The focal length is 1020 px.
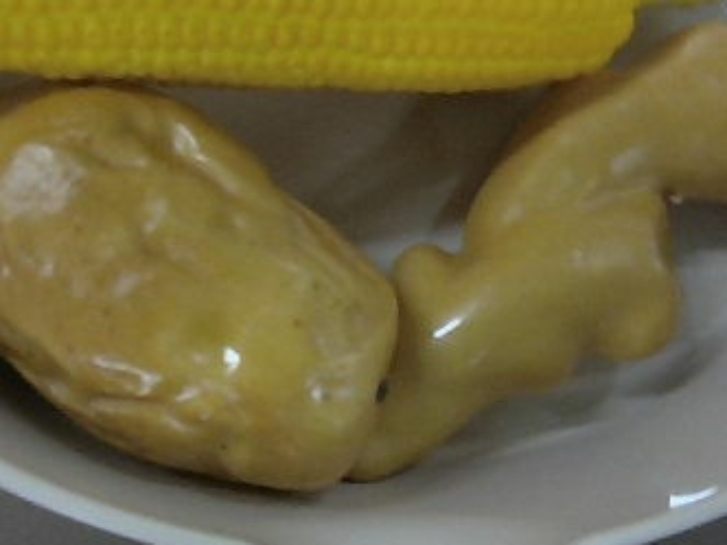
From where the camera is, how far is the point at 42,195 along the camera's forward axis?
0.159m

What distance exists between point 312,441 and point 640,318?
0.231ft

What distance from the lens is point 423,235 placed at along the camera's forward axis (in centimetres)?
21.7

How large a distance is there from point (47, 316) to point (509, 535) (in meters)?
0.081

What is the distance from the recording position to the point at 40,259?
0.159 meters

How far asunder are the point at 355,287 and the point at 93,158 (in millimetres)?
47

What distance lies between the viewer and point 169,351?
0.521 ft

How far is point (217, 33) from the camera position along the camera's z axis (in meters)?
0.163

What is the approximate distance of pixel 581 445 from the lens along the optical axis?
205 millimetres

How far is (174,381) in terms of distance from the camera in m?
0.159

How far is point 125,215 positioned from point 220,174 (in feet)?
0.056

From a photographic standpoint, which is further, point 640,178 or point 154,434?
point 640,178

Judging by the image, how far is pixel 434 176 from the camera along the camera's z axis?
0.719 feet

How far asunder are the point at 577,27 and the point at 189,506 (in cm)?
10.8

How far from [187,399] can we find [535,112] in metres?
0.094

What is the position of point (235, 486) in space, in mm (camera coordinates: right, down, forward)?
(-22, 37, 174)

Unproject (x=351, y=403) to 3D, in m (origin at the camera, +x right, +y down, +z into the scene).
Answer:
(-0.002, 0.021, 0.166)

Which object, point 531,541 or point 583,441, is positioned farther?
point 583,441

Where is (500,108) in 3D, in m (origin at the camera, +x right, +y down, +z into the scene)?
(0.030, -0.036, 0.221)

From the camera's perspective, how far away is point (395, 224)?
217 mm
